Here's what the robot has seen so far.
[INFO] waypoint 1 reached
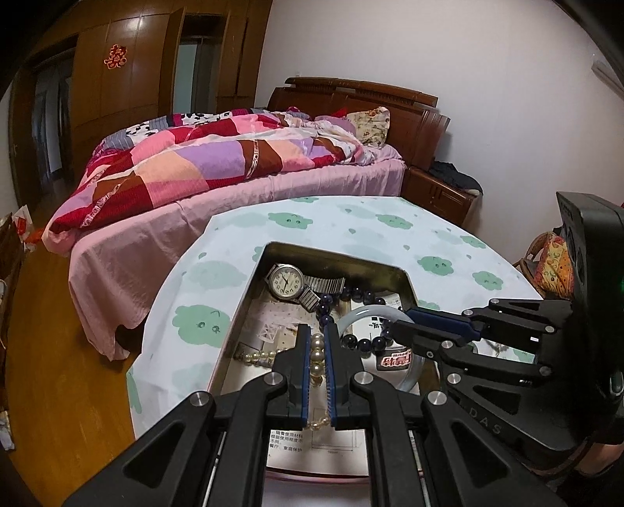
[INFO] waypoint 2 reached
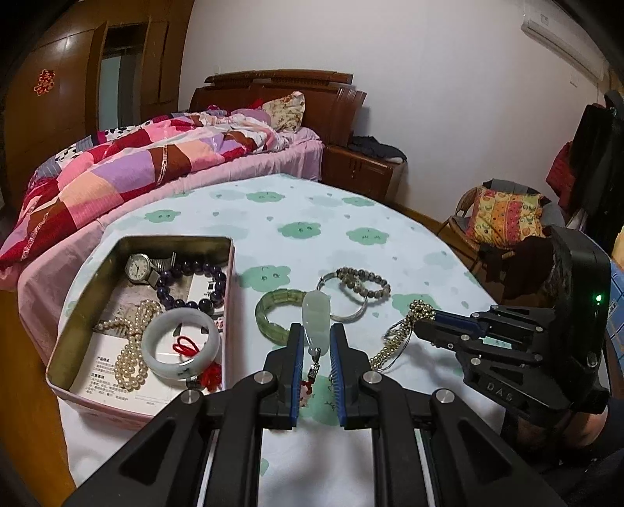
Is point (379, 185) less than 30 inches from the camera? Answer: no
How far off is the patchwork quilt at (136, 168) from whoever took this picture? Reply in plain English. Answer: The range from the camera to the patchwork quilt at (136, 168) is 26.0 inches.
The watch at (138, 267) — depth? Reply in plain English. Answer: Seen from the camera, the watch at (138, 267) lies at a depth of 8.9 inches.
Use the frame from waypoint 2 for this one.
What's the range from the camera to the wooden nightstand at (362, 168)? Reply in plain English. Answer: The wooden nightstand at (362, 168) appears at a camera distance of 59.8 inches.
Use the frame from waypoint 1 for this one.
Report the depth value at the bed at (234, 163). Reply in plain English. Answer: The distance from the camera to the bed at (234, 163) is 31.0 inches.
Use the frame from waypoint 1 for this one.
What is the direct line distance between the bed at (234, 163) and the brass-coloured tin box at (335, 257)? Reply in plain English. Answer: The actual distance between the bed at (234, 163) and the brass-coloured tin box at (335, 257) is close to 28.8 inches.
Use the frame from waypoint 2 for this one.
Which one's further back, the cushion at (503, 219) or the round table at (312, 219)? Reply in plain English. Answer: Comparing the round table at (312, 219) and the cushion at (503, 219), the more distant object is the cushion.
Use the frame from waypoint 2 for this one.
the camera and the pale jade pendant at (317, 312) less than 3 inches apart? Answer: no
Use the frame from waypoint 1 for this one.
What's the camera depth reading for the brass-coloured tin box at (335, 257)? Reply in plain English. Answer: The brass-coloured tin box at (335, 257) is at a depth of 9.5 inches.
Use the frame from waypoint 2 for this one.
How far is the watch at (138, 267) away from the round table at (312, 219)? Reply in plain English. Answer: Measured in 3D, the distance from the watch at (138, 267) to the round table at (312, 219) is 10.8 inches.
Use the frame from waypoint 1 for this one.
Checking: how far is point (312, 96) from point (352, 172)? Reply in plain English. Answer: Point (312, 96) and point (352, 172) sit about 58.7 inches from each other.
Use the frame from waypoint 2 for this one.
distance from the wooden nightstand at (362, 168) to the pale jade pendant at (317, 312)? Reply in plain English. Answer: Measured point to point, the wooden nightstand at (362, 168) and the pale jade pendant at (317, 312) are 62.6 inches apart.
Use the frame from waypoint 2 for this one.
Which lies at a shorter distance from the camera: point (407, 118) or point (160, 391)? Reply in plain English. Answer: Of point (407, 118) and point (160, 391), the lower depth value goes to point (160, 391).
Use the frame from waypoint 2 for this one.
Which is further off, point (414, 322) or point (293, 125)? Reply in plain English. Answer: Of point (414, 322) and point (293, 125), the more distant from the viewpoint is point (293, 125).
